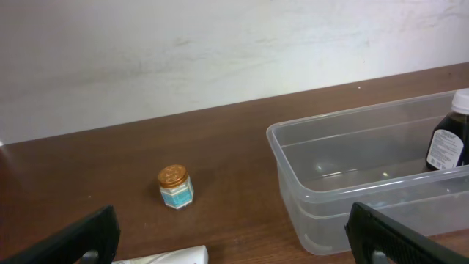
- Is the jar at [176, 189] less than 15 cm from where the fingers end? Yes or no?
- no
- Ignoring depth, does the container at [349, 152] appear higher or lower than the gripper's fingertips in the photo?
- higher
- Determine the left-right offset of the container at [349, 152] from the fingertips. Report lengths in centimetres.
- right by 16 cm
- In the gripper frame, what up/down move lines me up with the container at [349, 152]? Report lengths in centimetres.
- down by 10 cm
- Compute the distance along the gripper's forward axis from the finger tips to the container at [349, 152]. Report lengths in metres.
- ~0.22 m
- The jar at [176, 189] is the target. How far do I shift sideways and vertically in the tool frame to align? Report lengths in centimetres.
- left by 8 cm / down by 13 cm
